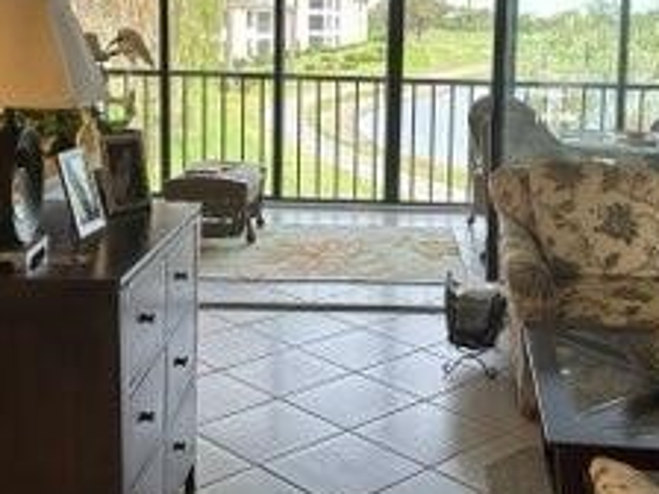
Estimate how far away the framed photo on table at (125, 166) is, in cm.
270.9
